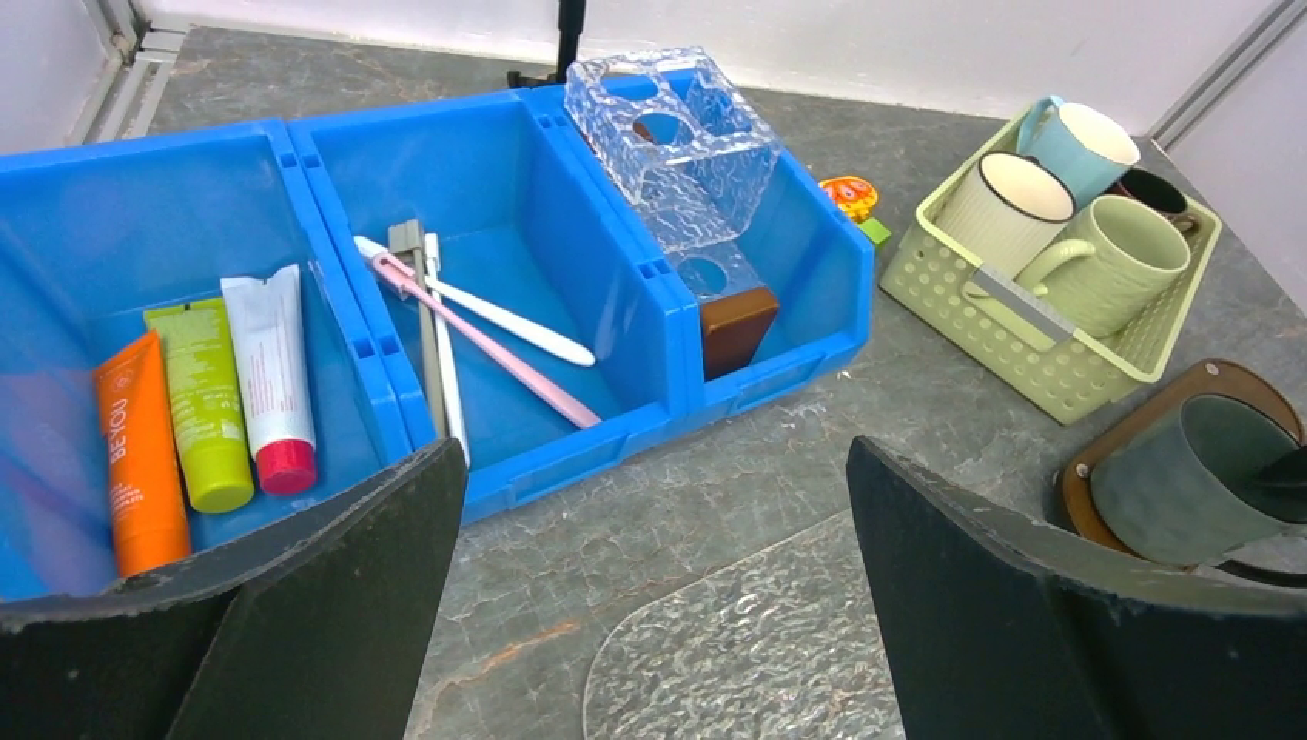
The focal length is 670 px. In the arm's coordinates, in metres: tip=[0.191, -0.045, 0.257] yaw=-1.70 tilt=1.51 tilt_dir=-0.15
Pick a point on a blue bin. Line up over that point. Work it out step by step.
Blue bin: pixel (142, 216)
Where the gripper would land: (556, 680)
Gap right in the picture ≈ -0.253 m
Gap up in the picture ≈ 0.214 m
Picture right, in the arm's axes = (cos(yaw), sin(yaw)) = (cos(-1.70), sin(-1.70)) = (-0.129, -0.992)
Picture up, in the arm's axes = (-sin(yaw), cos(yaw)) = (0.992, -0.129)
Move = gap right * picture right + gap up * picture up = -0.253 * (-0.129, -0.992) + 0.214 * (0.992, -0.129) = (0.245, 0.223) m
Goal = tip + move = (0.191, -0.045) + (0.245, 0.223) = (0.436, 0.178) m
Length of the move = sqrt(0.245^2 + 0.223^2) = 0.331 m
Lined up already (within 0.02 m)? 0.331 >= 0.02, so no
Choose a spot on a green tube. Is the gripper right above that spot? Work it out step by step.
Green tube: pixel (188, 324)
Where the gripper would land: (556, 680)
Gap right in the picture ≈ -0.237 m
Gap up in the picture ≈ 0.186 m
Picture right, in the arm's axes = (cos(yaw), sin(yaw)) = (cos(-1.70), sin(-1.70)) = (-0.129, -0.992)
Picture up, in the arm's axes = (-sin(yaw), cos(yaw)) = (0.992, -0.129)
Move = gap right * picture right + gap up * picture up = -0.237 * (-0.129, -0.992) + 0.186 * (0.992, -0.129) = (0.215, 0.211) m
Goal = tip + move = (0.191, -0.045) + (0.215, 0.211) = (0.406, 0.166) m
Length of the move = sqrt(0.215^2 + 0.211^2) = 0.301 m
Lined up (within 0.02 m)? 0.301 >= 0.02, so no
